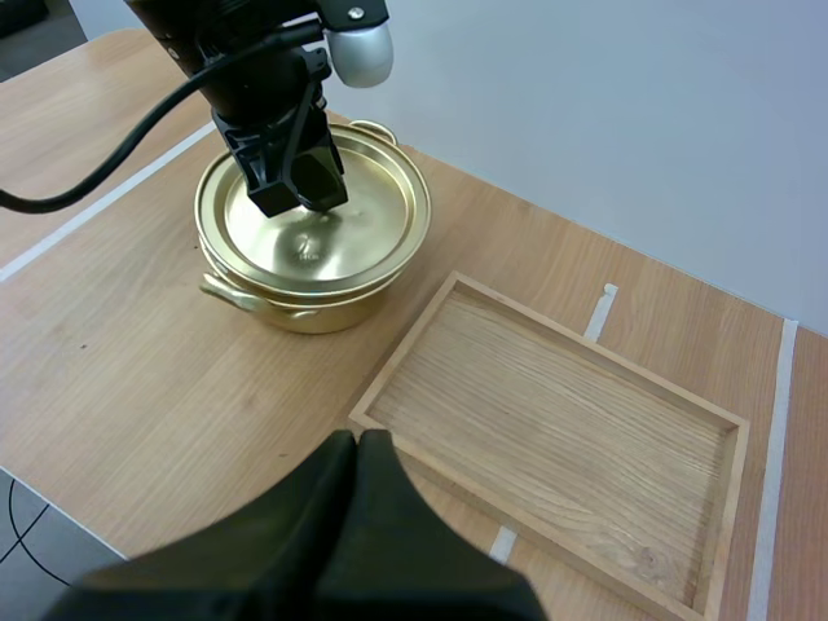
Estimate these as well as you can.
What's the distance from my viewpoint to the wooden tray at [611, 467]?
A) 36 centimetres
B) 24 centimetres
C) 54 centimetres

A)

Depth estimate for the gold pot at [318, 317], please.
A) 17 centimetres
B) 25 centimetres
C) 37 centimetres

C)

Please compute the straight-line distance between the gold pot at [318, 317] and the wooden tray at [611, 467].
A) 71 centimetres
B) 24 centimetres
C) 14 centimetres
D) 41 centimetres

B)

